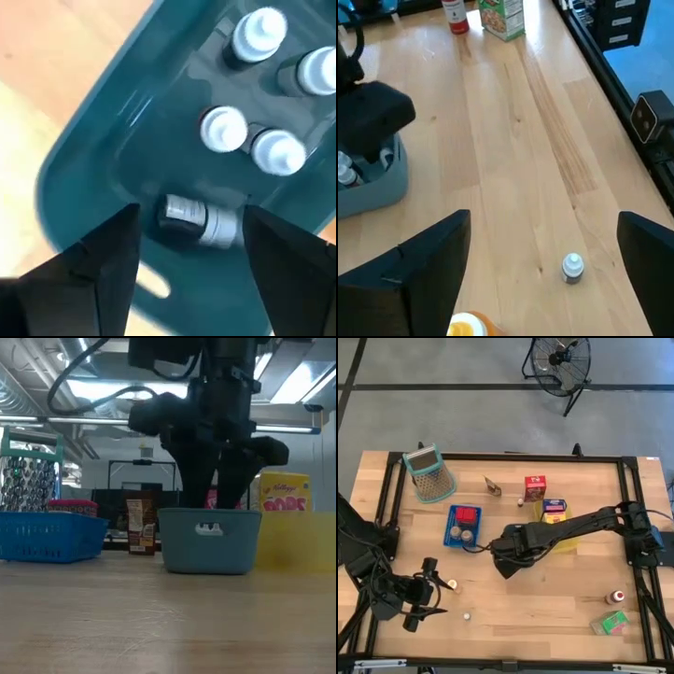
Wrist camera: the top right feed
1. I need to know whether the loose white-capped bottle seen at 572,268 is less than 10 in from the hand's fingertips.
Yes.
